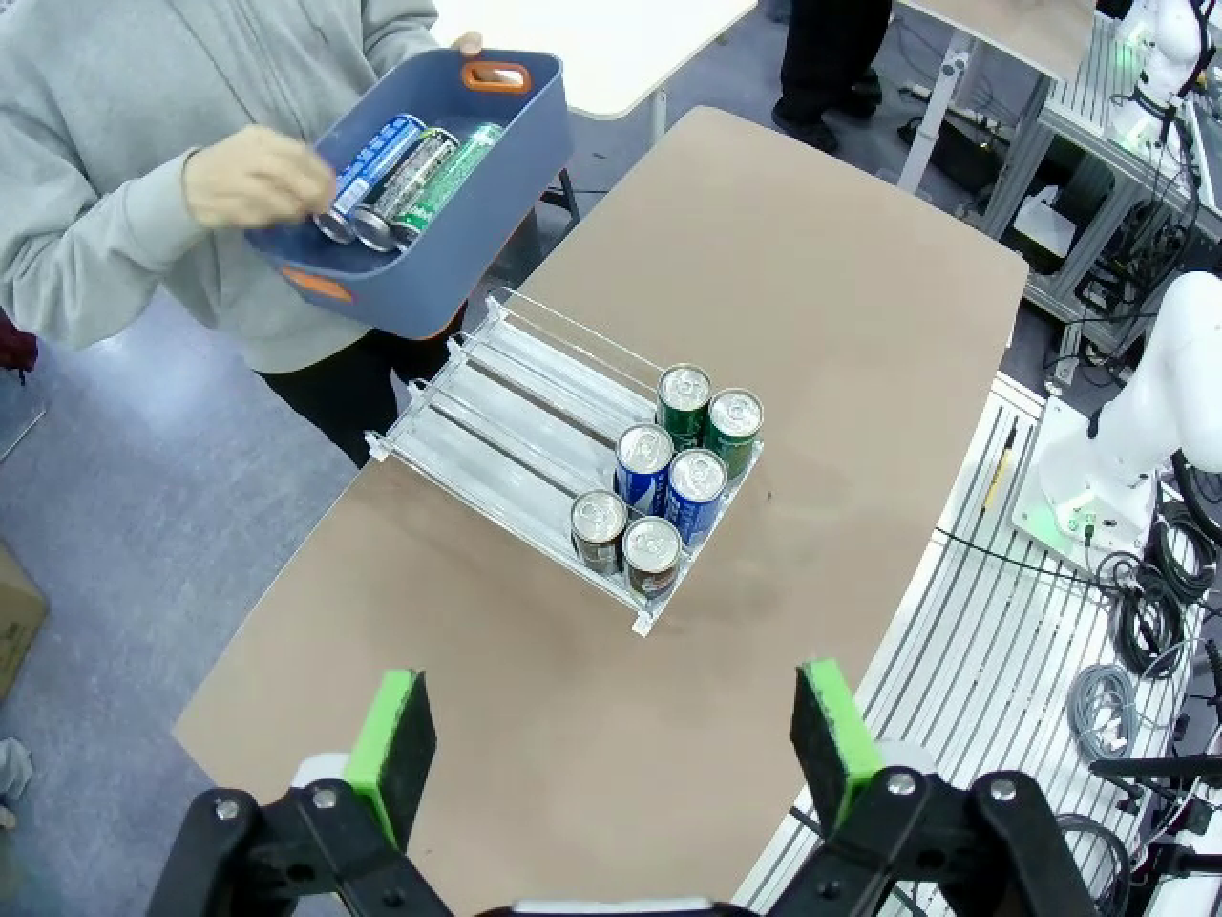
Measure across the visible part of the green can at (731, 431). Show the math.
Real size ≈ 4.6 cm
Edge pixels: (707, 424), (754, 439)
Size in pixels = √((754 − 707)² + (439 − 424)²) = 49 px
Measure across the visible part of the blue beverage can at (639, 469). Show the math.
Real size ≈ 4.4 cm
Edge pixels: (617, 469), (667, 469)
Size in pixels = 667 − 617 = 50 px
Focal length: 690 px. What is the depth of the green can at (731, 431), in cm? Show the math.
Distance = focal length × real size / size in pixels = 690 × 4.6 / 49 = 64.8 cm
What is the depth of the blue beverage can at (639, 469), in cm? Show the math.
Distance = focal length × real size / size in pixels = 690 × 4.4 / 50 = 60.7 cm
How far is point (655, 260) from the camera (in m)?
0.88
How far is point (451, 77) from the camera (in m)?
0.63
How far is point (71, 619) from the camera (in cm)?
155.2
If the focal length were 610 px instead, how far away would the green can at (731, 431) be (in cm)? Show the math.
Distance = focal length × real size / size in pixels = 610 × 4.6 / 49 = 57.3 cm
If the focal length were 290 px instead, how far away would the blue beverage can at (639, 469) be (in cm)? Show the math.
Distance = focal length × real size / size in pixels = 290 × 4.4 / 50 = 25.5 cm
